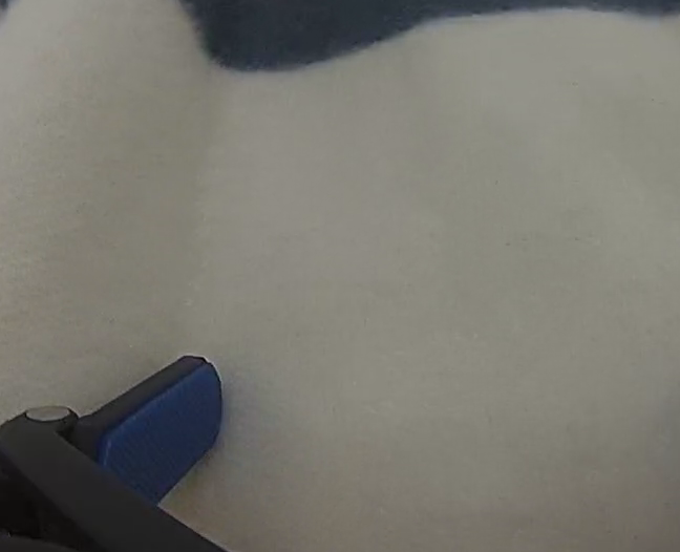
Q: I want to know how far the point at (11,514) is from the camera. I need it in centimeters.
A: 9.3 centimeters.
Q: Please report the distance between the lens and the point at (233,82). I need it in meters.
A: 0.193 meters.
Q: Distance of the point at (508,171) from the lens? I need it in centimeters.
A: 16.9 centimeters.
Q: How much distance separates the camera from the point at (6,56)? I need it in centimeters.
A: 17.2 centimeters.
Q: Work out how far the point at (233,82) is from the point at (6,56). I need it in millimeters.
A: 58 millimeters.
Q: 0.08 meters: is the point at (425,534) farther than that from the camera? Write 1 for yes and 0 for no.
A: 1
